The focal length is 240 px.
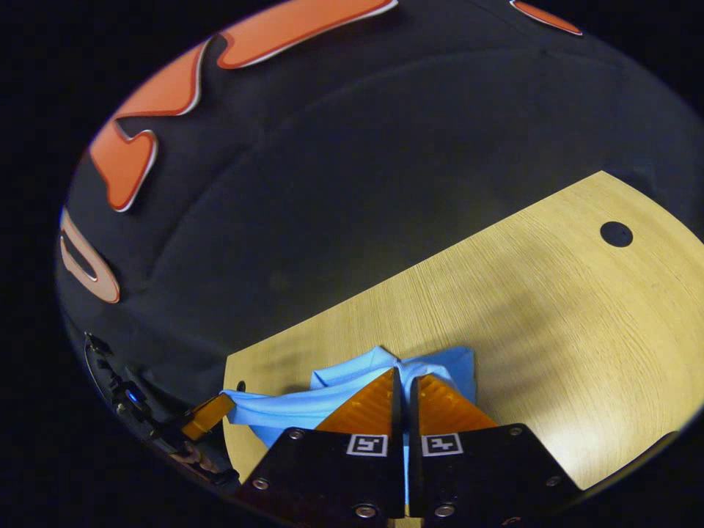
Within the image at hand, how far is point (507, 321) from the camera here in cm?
21.5

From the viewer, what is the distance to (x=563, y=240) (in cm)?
21.7

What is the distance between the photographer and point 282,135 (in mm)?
169

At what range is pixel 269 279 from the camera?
0.331 m

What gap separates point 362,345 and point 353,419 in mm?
256

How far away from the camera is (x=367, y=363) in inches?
11.65

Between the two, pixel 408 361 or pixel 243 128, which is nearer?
pixel 243 128

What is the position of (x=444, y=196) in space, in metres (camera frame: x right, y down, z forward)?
(0.105, -0.092, 0.250)

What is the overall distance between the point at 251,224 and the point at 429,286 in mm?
254

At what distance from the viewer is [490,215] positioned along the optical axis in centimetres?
28.6

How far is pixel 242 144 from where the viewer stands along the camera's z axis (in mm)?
168

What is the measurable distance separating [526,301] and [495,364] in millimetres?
92

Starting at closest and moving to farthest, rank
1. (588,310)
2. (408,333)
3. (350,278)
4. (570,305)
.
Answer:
(588,310), (570,305), (408,333), (350,278)

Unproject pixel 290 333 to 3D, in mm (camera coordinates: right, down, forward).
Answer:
(-133, 158, 455)

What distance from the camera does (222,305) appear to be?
0.364 meters

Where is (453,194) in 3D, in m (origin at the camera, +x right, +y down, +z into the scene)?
(0.116, -0.095, 0.248)

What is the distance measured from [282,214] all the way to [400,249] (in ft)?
0.549

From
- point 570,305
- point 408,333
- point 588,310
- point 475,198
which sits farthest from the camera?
point 408,333

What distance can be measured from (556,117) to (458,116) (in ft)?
0.461

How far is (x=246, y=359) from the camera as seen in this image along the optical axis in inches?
19.50

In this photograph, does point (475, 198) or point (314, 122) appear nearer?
point (314, 122)

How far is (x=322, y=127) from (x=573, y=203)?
37.1 cm
